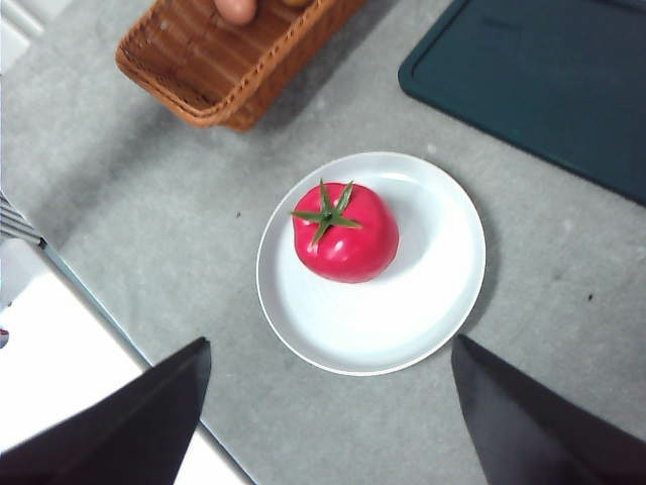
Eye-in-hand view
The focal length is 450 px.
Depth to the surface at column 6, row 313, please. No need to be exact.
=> roughly 480 mm
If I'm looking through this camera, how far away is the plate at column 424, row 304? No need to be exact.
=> roughly 344 mm
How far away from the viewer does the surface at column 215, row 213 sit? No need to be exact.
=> roughly 445 mm
